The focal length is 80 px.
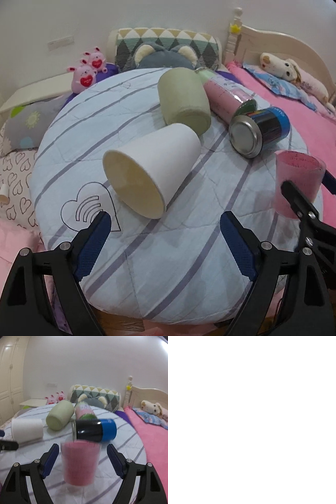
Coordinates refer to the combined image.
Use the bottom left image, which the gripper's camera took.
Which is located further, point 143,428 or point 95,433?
point 143,428

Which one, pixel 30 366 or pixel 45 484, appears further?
pixel 30 366

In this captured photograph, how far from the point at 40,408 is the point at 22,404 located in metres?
1.263

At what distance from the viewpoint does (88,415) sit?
23.1 centimetres

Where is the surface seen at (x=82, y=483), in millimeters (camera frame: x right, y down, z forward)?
(-2, 91, 88)

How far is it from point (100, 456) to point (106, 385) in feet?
3.751

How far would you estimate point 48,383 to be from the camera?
127.7cm

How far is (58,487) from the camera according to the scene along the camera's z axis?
96 millimetres

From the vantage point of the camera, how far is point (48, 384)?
1.289 meters

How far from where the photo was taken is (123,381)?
99.4 cm

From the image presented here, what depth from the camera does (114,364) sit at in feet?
2.962

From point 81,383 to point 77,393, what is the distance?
246 millimetres

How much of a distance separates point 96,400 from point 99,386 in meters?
0.354

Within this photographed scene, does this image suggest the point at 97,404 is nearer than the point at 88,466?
No

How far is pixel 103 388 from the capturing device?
110.8cm

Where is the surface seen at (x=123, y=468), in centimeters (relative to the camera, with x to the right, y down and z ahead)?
(3.9, 4.7, 6.1)

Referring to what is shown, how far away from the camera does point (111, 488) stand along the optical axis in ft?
0.322
